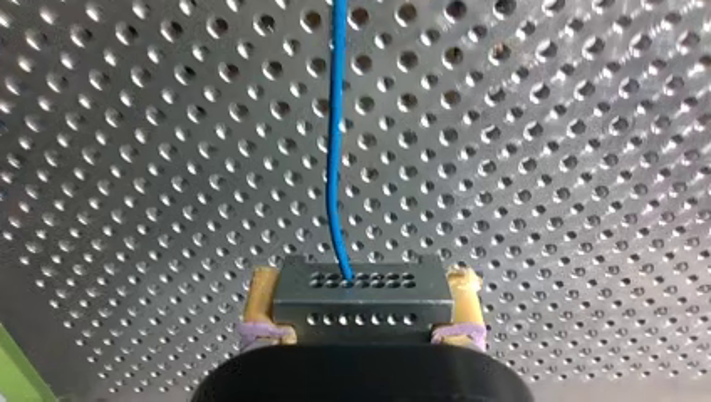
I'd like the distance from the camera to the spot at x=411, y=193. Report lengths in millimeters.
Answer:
268 millimeters
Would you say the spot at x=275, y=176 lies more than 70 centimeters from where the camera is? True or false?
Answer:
false
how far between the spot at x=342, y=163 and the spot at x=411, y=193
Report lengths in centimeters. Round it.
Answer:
4 centimeters
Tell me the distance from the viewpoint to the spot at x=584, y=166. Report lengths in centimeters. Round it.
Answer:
26 centimeters
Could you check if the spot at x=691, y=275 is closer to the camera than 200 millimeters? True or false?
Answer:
false
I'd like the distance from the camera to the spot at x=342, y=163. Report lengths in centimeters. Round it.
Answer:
26 centimeters
